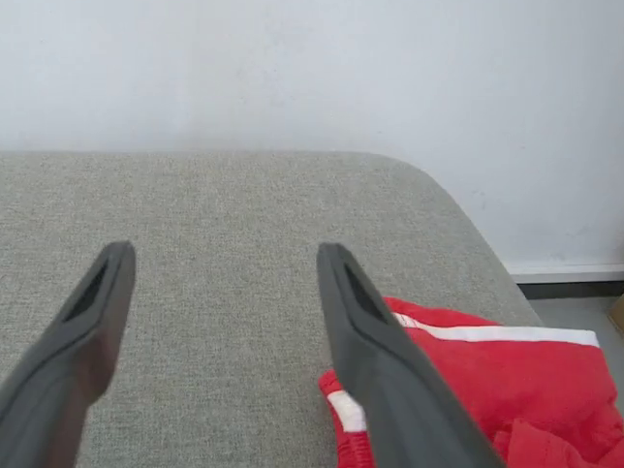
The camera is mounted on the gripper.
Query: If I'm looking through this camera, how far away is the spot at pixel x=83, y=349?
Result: 8 cm, roughly.
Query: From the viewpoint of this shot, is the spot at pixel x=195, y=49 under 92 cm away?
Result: yes
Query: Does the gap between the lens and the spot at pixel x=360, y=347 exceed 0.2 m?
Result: no
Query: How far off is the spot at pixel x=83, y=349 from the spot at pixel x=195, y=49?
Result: About 42 cm apart.
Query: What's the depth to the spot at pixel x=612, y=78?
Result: Around 56 cm.
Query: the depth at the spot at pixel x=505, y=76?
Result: Looks like 53 cm.
